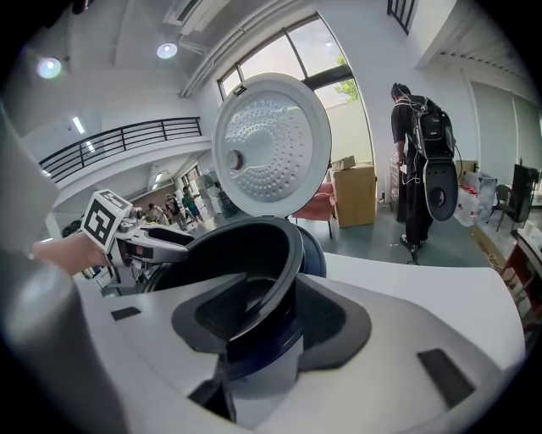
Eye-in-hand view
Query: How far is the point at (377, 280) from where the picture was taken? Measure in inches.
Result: 10.6
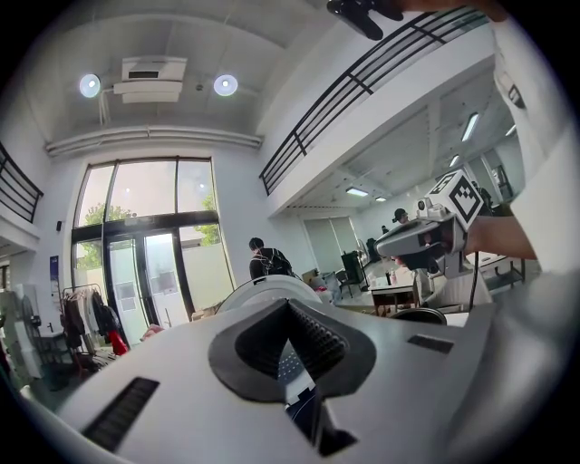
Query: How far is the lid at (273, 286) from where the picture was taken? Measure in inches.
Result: 10.5
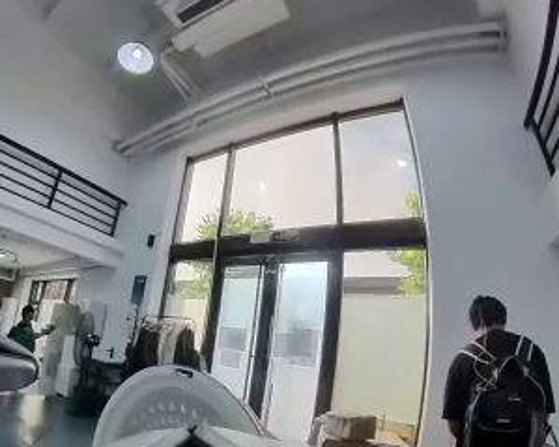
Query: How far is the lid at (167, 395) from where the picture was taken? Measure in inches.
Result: 10.3
